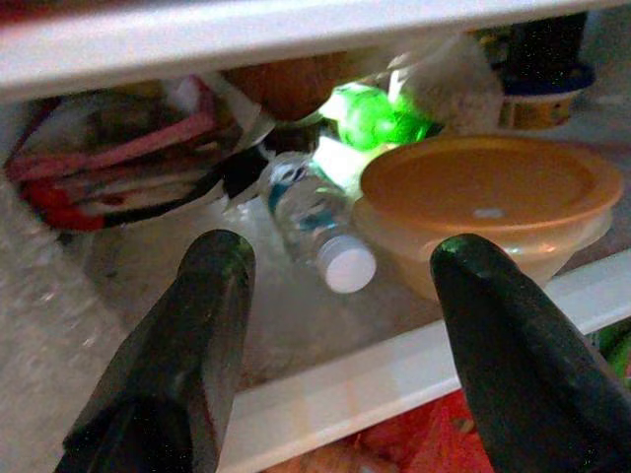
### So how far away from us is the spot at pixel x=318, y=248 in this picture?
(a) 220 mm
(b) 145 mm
a

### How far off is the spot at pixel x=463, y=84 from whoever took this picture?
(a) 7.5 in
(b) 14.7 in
b

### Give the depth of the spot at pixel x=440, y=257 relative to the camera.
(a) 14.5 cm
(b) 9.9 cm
b

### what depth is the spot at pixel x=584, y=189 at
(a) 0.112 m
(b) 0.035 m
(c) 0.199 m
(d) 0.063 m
c

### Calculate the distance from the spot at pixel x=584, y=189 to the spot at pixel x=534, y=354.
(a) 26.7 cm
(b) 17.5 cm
b

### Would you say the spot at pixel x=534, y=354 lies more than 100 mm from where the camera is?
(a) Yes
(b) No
b

